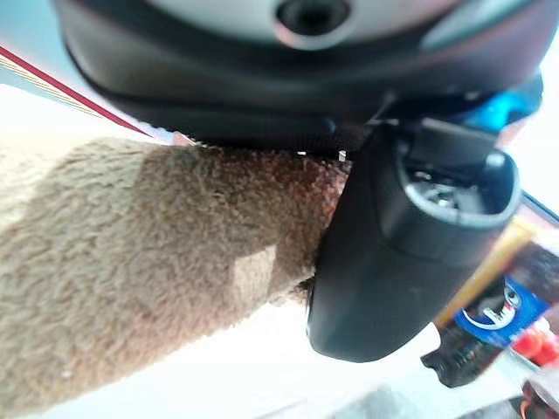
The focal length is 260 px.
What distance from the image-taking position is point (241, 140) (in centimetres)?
7.2

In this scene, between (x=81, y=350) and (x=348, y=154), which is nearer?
(x=81, y=350)

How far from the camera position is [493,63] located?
4.6 centimetres

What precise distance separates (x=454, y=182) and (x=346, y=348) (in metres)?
0.054

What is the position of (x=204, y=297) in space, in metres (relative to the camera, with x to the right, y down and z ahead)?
(-0.023, 0.019, 0.067)

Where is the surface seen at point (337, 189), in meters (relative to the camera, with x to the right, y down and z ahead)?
(0.013, -0.009, 0.080)

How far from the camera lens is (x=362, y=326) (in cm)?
7.0

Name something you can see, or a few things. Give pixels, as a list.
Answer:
- cloth [132,263]

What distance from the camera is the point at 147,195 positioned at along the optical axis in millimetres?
63

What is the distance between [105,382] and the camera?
0.058 metres

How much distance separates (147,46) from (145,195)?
0.102ft

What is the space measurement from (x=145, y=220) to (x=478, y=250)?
72 millimetres

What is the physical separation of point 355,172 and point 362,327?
0.133ft

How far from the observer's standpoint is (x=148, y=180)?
0.208 feet

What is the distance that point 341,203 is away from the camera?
68mm

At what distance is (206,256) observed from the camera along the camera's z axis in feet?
0.220
